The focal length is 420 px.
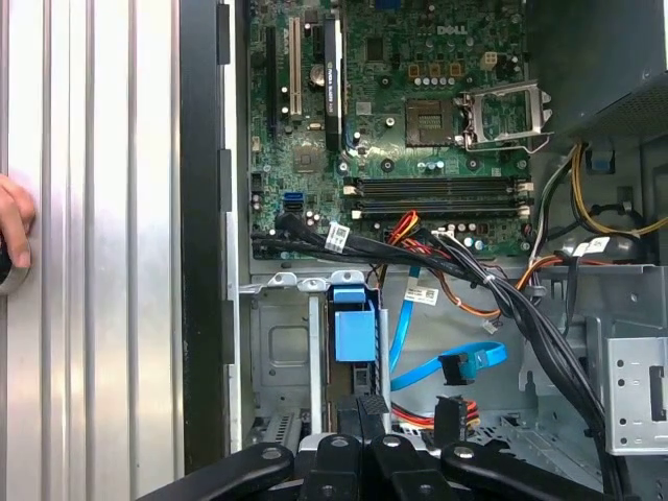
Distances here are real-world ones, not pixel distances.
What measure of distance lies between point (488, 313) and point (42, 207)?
41.2 cm

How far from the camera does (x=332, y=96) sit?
0.293 m

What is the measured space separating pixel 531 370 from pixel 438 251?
0.385 ft

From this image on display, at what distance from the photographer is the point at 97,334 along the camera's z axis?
37.6 centimetres

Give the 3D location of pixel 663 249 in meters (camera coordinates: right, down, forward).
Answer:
(0.278, -0.004, 0.343)

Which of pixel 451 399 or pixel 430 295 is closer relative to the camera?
pixel 451 399

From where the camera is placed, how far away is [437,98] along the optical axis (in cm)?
36.3

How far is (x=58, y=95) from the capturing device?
38.1 cm

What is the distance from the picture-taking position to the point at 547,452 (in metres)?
0.299

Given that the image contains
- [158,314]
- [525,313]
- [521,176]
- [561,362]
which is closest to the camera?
[561,362]

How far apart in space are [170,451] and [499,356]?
12.21 inches

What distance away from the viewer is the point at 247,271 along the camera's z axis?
1.143 feet

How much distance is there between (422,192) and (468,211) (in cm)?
4.2

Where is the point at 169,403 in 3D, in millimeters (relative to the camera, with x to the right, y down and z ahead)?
(-147, 135, 374)

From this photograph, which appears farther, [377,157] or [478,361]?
[377,157]

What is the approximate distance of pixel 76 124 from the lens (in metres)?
0.380

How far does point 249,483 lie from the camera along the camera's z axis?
0.315 feet
